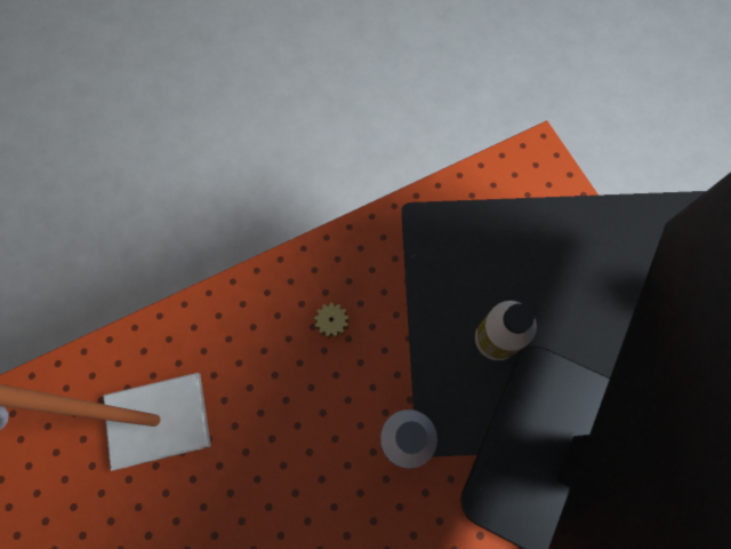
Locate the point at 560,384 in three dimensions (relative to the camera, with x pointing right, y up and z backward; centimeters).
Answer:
(23.2, -13.1, -67.9)

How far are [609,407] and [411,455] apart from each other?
7.88 inches

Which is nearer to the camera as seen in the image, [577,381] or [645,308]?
[645,308]

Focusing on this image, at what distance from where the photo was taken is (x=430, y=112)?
162.1 centimetres

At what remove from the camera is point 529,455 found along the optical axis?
0.655 meters

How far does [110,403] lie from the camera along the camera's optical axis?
2.211 feet

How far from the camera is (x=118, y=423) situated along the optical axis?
667mm

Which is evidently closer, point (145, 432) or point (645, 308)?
point (645, 308)

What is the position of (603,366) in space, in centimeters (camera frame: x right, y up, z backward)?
(29.0, -11.2, -69.5)

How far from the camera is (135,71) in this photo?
1.675m

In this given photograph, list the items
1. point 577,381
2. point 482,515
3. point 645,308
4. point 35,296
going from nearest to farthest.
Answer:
point 645,308, point 482,515, point 577,381, point 35,296

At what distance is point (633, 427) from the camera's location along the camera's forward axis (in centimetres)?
48.6

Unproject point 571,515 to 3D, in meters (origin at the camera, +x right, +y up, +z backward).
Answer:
(0.192, -0.224, -0.530)

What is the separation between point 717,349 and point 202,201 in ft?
4.448

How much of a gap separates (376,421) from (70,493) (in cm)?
36.3

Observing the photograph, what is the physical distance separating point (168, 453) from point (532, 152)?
23.78 inches

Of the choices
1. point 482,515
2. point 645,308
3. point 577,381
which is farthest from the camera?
point 577,381

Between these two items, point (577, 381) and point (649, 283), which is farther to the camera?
point (577, 381)

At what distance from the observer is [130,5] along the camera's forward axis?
1.748 meters

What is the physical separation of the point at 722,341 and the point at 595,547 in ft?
0.621

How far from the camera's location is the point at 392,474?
66.0 cm

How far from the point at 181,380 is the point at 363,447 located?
232 millimetres

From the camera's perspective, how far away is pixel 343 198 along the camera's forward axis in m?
1.543
